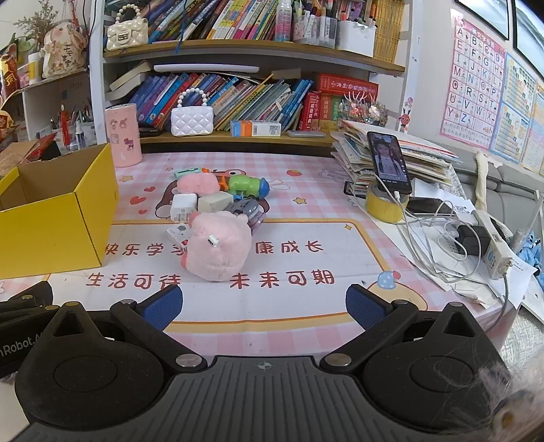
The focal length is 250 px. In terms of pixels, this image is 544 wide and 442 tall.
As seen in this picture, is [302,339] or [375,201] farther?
[375,201]

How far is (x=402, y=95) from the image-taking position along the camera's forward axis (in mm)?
621

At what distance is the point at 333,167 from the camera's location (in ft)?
2.155

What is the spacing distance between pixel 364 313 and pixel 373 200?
386mm

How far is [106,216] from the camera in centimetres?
35.1

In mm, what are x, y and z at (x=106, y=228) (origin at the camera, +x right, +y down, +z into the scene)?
(-245, 5, 346)

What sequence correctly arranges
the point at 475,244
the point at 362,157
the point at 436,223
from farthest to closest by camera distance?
the point at 362,157 > the point at 436,223 > the point at 475,244

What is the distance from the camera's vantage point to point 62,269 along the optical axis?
0.903 feet

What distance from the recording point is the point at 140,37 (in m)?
0.492

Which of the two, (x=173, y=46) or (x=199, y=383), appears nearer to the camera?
(x=199, y=383)

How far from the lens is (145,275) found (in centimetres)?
29.8

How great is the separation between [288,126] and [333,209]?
403 millimetres

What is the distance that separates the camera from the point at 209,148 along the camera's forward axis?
726 mm

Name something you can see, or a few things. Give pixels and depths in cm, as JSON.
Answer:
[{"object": "bookshelf", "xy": [255, 44], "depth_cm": 56.0}, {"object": "smaller pink plush", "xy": [198, 184], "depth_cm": 43.2}, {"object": "green toy", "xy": [248, 185], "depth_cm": 45.5}, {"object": "big pink plush pig", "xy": [218, 250], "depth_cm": 26.4}, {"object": "grey toy car", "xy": [247, 209], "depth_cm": 35.5}, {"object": "pink cylinder", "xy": [123, 134], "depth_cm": 53.9}]

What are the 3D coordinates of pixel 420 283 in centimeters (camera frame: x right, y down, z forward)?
(23.0, 8.4, 31.2)

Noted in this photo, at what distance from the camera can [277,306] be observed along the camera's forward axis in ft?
0.917

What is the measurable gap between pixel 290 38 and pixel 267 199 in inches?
19.69

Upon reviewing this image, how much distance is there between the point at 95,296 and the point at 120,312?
0.249 m
